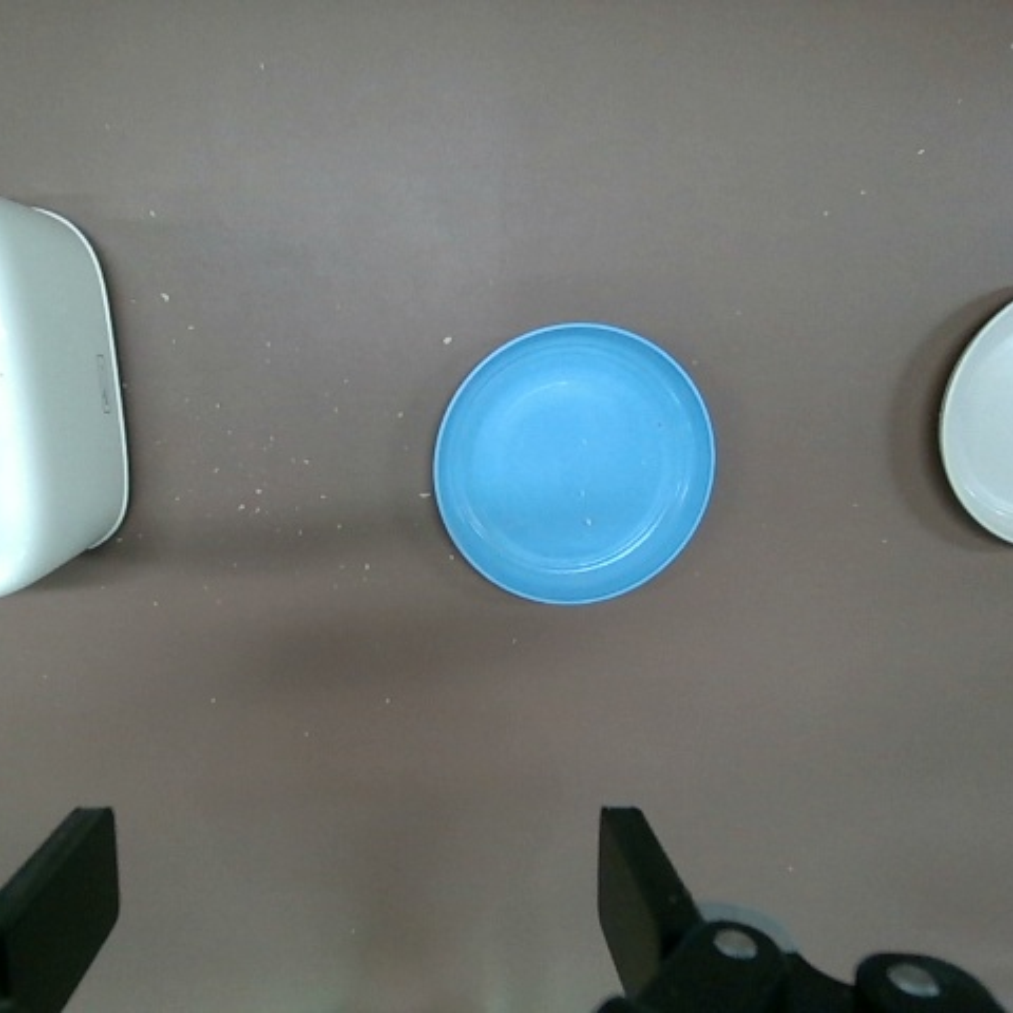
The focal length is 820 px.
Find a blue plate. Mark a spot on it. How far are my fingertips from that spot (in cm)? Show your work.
Where the fingertips would meet: at (361, 824), depth ≈ 16.4 cm
Blue plate: at (577, 442), depth ≈ 58.6 cm
Ahead = object depth - fingertip depth = 58.6 - 16.4 = 42.2 cm
Right of the fingertips ≈ 12.8 cm
Down from the fingertips ≈ -11.5 cm
Distance = √(ahead² + right² + down²) = √(42.2² + 12.8² + (-11.5)²) = 45.6 cm
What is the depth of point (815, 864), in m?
0.67
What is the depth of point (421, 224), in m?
0.56
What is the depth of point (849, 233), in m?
0.57
